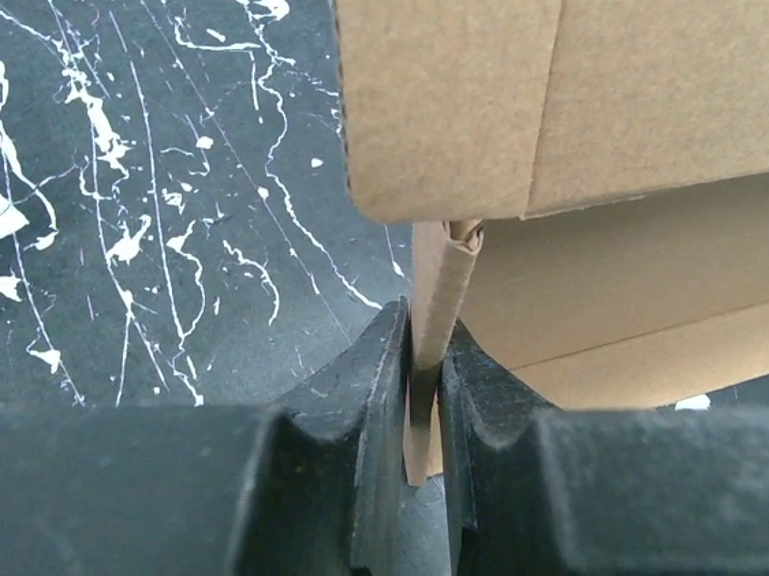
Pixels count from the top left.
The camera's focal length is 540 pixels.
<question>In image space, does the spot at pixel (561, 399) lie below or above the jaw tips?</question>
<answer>Below.</answer>
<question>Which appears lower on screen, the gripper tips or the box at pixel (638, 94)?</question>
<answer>The gripper tips.</answer>
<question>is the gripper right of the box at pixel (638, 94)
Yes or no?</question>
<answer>No.</answer>
